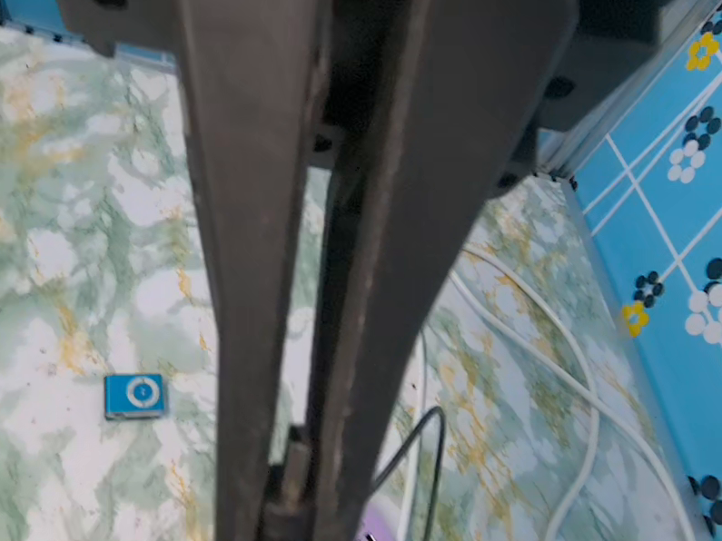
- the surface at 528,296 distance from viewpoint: 681 mm
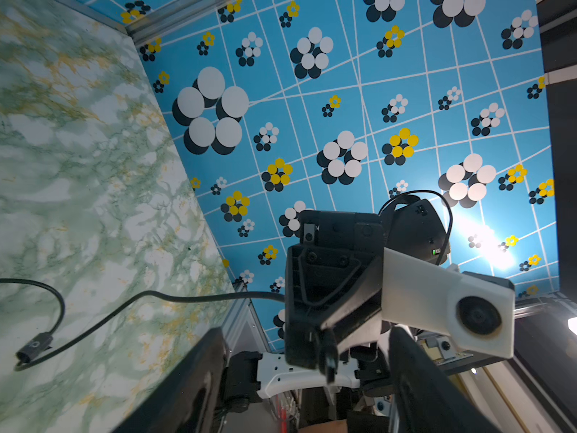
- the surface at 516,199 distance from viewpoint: 632 mm
